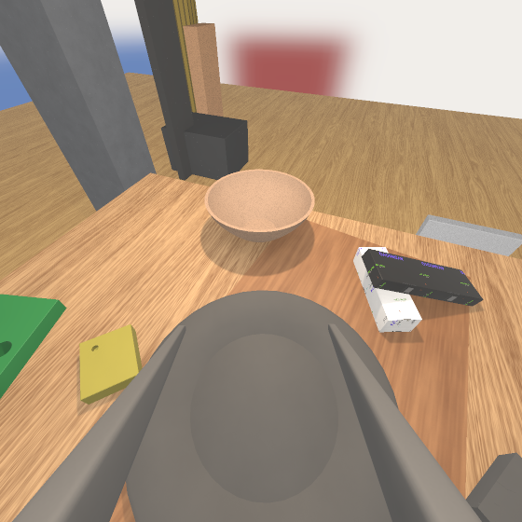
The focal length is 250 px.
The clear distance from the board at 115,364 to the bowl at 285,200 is 17.6 cm.
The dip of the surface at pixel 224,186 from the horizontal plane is 64°.
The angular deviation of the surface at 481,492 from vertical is 0°.
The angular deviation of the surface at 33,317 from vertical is 90°.
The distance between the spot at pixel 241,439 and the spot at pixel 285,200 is 36.3 cm.
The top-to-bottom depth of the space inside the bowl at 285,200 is 7.0 cm.
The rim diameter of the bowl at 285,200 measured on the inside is 16.7 cm.
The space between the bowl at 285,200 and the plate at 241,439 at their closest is 7.7 cm.
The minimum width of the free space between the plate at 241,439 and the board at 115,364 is 0.5 cm.
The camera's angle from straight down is 42°.
